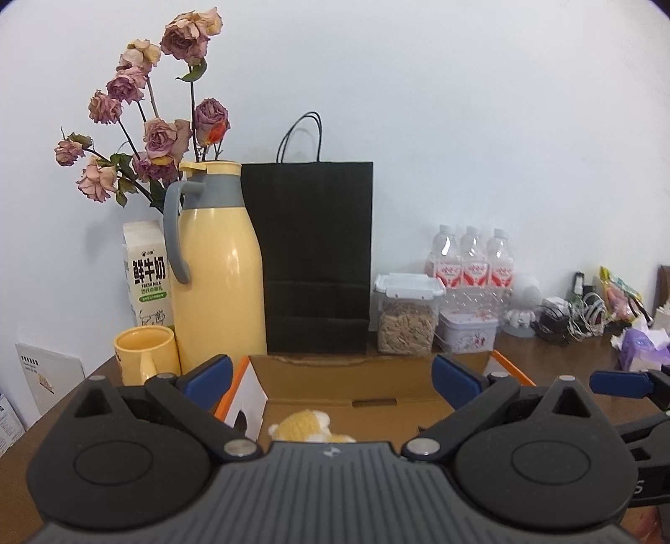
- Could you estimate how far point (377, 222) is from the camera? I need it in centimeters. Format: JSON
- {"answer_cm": 61.4}
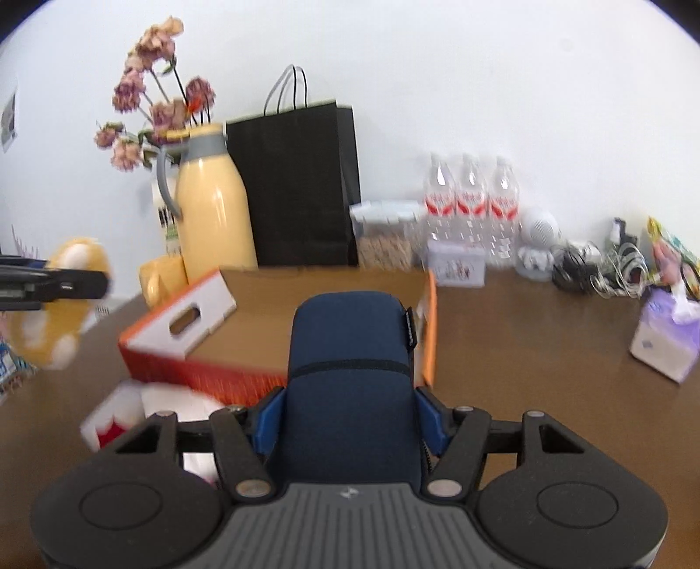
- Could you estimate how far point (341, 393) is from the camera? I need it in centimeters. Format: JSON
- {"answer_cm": 12.5}
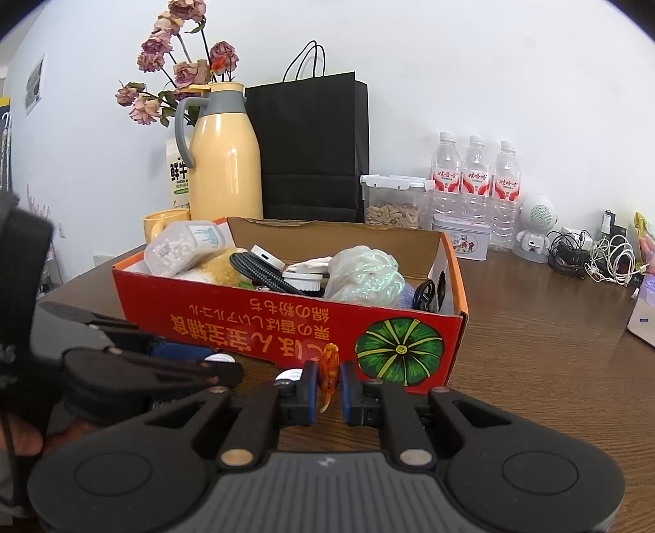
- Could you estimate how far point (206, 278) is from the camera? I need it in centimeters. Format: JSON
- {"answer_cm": 28.6}
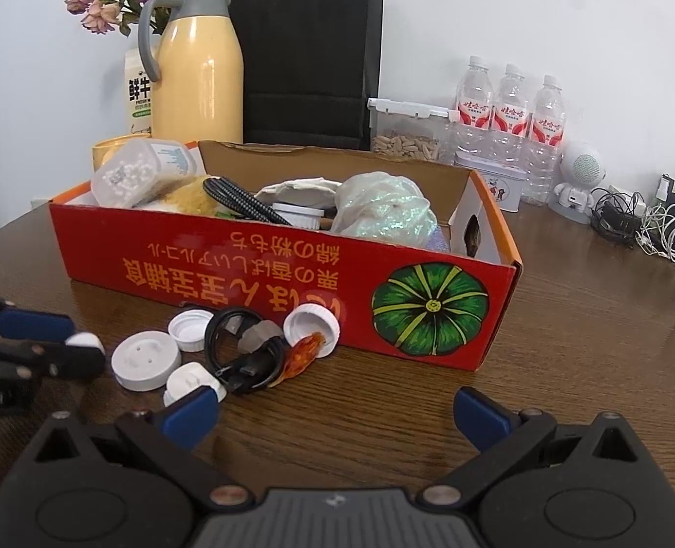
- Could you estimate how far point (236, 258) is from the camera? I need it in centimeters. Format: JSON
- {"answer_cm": 19.2}
